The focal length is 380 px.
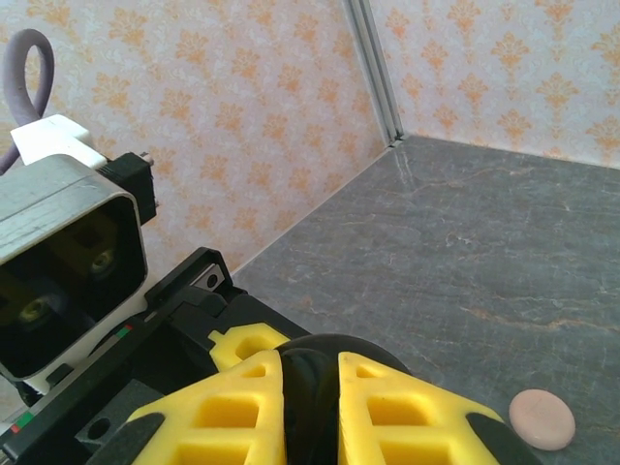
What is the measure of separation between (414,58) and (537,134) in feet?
0.884

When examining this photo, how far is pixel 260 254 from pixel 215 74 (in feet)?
1.064

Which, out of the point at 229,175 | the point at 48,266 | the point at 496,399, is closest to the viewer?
the point at 48,266

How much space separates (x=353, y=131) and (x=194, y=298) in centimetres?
76.0

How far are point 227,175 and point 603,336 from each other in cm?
60.1

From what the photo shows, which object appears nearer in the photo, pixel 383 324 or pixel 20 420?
pixel 20 420

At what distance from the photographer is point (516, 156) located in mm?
635

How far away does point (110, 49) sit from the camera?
54.7cm

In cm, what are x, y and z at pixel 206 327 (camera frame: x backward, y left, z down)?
(-12.9, 3.6, 3.4)

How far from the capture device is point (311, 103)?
0.764m

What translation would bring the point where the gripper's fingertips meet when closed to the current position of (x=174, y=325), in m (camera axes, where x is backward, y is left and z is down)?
(-0.036, 0.048, -0.002)

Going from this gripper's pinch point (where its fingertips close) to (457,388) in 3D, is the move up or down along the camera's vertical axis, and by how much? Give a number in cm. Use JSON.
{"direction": "down", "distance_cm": 13.0}

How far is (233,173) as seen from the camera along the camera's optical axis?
71.8cm

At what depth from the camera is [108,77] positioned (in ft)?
1.825

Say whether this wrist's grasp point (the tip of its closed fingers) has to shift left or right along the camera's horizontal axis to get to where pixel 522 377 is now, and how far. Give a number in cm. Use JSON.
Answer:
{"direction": "right", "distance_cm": 20.7}

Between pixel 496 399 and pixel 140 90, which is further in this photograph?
pixel 140 90

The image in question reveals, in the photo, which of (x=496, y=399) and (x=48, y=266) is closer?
(x=48, y=266)

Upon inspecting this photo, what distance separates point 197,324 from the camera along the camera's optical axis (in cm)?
13.0

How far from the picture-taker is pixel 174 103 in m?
0.620

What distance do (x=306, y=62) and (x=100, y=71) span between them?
0.361 metres

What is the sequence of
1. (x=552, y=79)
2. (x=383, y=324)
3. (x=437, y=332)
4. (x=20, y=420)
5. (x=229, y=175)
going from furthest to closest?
(x=229, y=175) → (x=552, y=79) → (x=383, y=324) → (x=437, y=332) → (x=20, y=420)

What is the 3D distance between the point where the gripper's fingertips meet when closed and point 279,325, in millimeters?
41

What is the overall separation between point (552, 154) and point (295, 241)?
1.507 feet

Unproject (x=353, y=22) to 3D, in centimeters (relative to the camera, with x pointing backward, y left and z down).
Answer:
(-75.0, -7.8, -41.2)

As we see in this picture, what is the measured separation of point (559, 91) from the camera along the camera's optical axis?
555mm

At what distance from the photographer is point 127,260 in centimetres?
10.5

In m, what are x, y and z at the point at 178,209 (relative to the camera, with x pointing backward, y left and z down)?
(-0.679, 0.243, -0.035)
